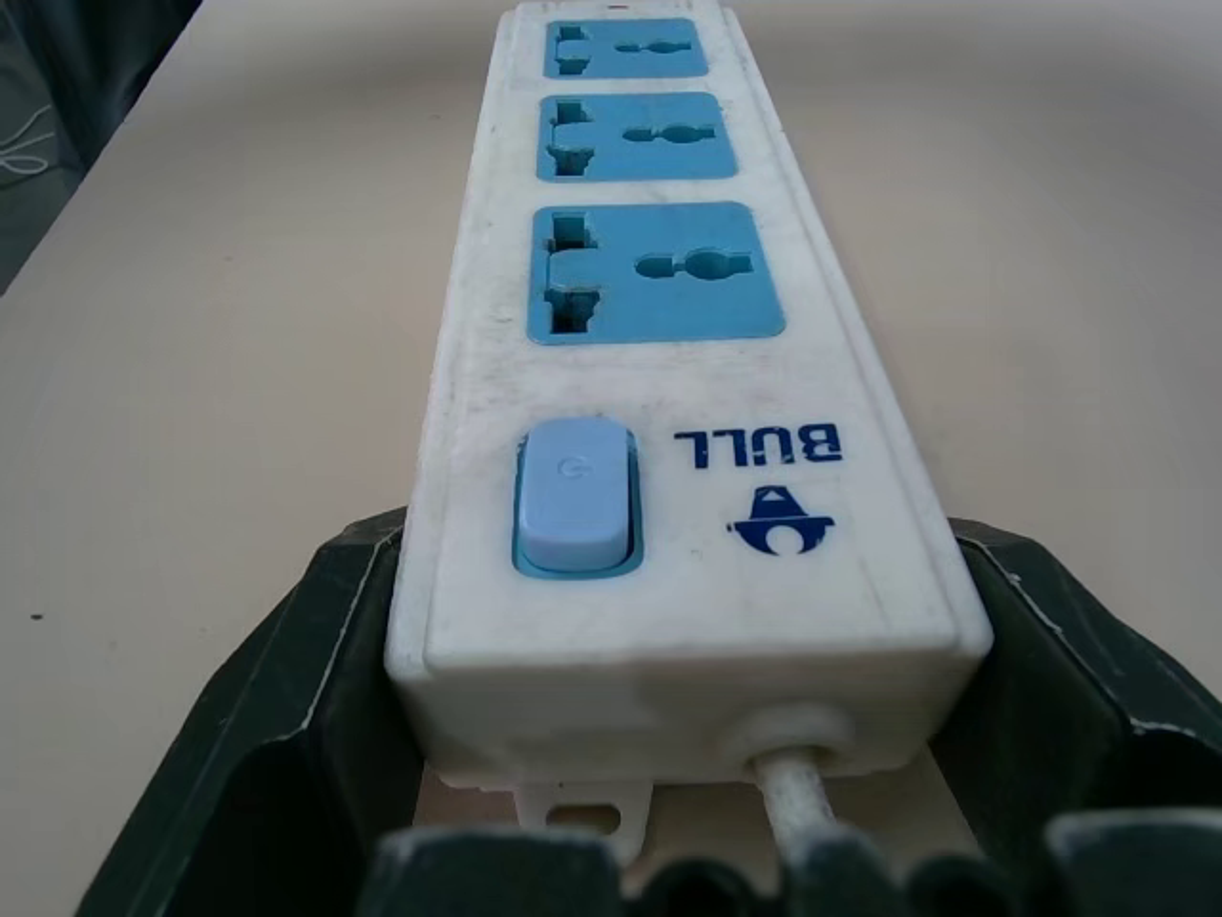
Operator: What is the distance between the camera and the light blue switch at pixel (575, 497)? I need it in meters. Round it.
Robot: Depth: 0.07 m.
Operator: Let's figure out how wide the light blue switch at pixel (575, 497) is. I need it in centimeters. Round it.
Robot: 1 cm wide.
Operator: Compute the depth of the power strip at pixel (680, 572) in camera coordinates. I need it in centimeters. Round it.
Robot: Around 7 cm.
